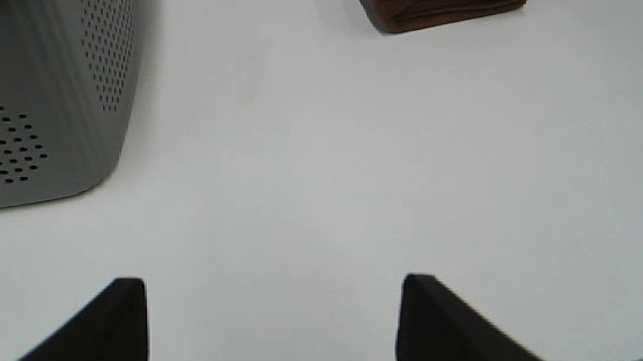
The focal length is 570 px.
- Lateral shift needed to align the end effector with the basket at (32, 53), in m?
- 0.139 metres to the left.
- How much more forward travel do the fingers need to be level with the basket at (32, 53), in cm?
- 24.8 centimetres.
